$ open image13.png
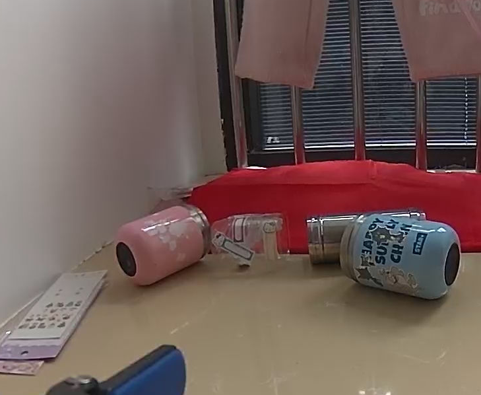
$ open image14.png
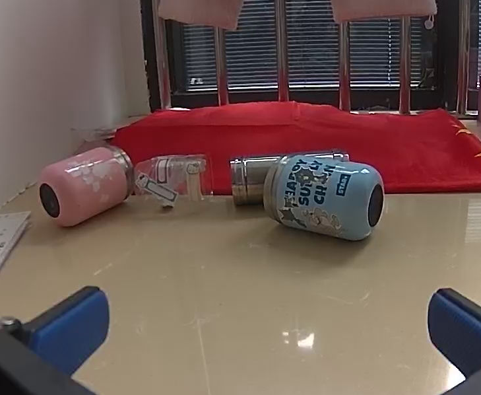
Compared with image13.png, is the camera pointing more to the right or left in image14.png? Right.
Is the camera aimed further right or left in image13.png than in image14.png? Left.
